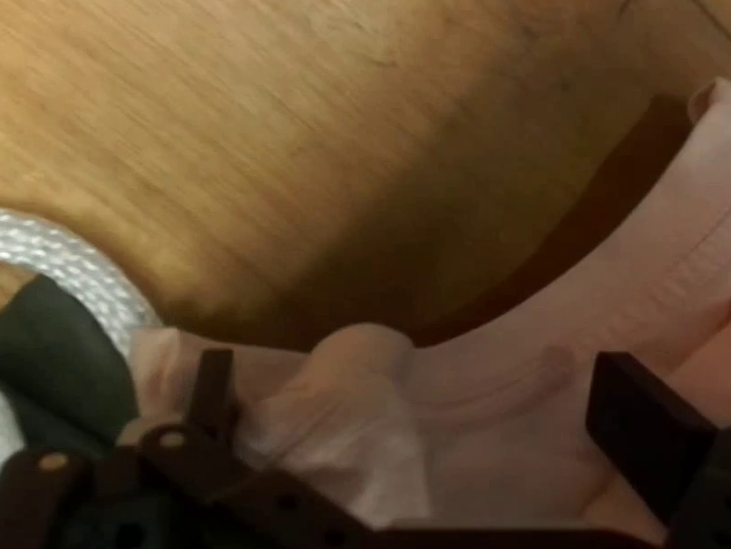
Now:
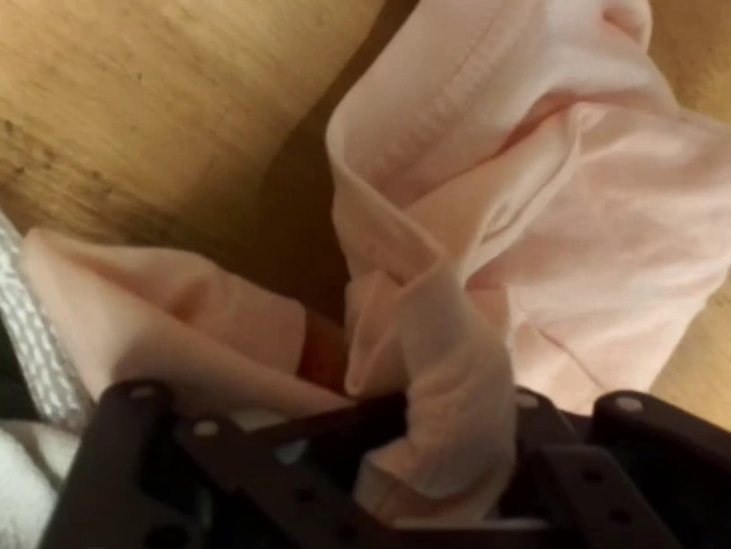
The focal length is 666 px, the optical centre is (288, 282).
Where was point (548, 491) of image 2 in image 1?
on the gripper
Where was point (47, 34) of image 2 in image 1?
out of view
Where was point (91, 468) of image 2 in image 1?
on the gripper
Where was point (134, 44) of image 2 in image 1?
out of view
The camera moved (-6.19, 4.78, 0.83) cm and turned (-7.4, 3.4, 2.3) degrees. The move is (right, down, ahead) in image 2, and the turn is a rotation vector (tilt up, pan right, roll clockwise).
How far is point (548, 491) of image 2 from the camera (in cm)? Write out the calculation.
Same point in image 1: it moves with the camera, so can't triangulate
Depth ≈ 9.3 cm
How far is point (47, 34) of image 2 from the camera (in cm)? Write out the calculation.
Same point in image 1: out of view, so can't triangulate
Depth ≈ 17.1 cm
